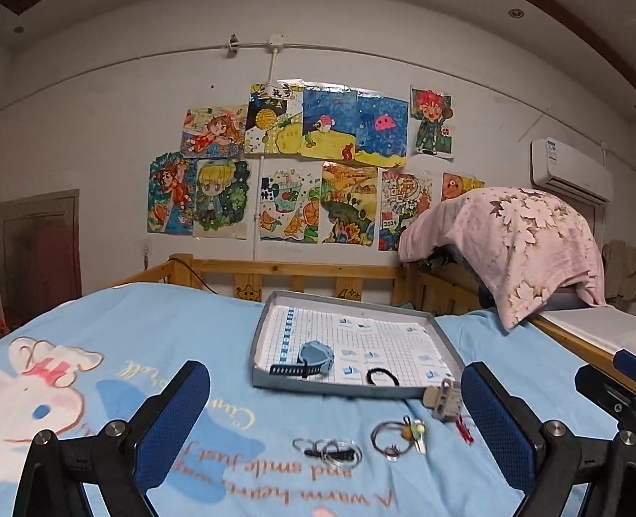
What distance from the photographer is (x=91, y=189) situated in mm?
1209

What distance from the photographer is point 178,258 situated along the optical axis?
4.020 ft

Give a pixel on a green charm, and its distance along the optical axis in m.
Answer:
(417, 428), 0.324 m

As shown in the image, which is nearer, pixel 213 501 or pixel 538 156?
pixel 213 501

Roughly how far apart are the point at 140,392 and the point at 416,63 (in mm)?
1667

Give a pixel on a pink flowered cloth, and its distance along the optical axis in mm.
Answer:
[517,240], 628 mm

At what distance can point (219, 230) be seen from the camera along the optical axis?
4.279ft

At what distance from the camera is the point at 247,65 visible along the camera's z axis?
3.945 ft

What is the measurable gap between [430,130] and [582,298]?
1027 mm

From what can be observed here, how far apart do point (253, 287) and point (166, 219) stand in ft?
1.72

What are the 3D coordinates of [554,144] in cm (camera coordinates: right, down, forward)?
(128.1, -66.2, 120.5)

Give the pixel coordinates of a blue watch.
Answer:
[313,358]

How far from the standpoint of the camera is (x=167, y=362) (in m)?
0.37

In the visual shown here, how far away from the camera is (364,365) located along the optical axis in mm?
482

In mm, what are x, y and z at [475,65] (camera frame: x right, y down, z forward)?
(858, -1111, 1279)

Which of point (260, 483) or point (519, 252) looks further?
point (519, 252)

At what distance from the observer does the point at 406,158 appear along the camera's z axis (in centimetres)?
132.7

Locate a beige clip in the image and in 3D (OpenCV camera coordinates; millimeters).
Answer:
[443,397], at (175, 193, 368)

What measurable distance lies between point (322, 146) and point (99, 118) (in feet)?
3.94

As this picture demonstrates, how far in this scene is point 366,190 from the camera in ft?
4.38

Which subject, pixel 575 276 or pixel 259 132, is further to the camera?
pixel 259 132

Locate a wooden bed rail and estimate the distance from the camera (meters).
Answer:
[291, 272], 1.302 meters

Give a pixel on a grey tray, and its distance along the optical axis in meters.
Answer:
[261, 328], 0.503 meters
